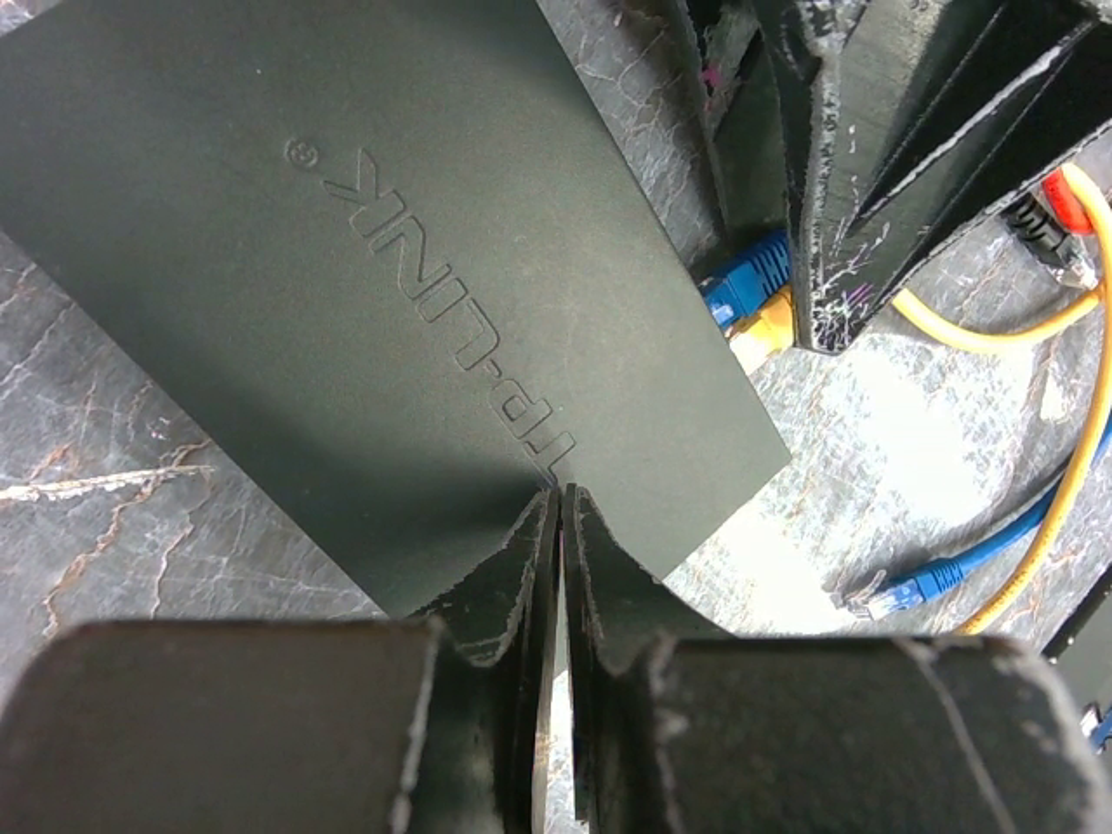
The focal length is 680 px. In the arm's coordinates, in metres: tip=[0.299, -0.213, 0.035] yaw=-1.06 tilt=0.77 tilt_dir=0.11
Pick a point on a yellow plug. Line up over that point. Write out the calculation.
Yellow plug: at (758, 337)
Where the gripper would land: (551, 499)
Offset right in the image ≈ 0.058 m
Offset up in the image ≈ 0.034 m
Image right, in the arm's axes = (cos(yaw), sin(yaw)) = (cos(-1.06), sin(-1.06)) = (0.489, -0.872)
Image up, in the arm's axes = (-sin(yaw), cos(yaw)) = (0.872, 0.489)
Move = offset right * image right + offset up * image up = 0.058 * (0.489, -0.872) + 0.034 * (0.872, 0.489) = (0.058, -0.034) m
Goal = tip + move = (0.299, -0.213) + (0.058, -0.034) = (0.357, -0.247) m
Length of the move = sqrt(0.058^2 + (-0.034)^2) = 0.067 m
Lined up before the move (within 0.02 m)? 0.067 >= 0.02, so no
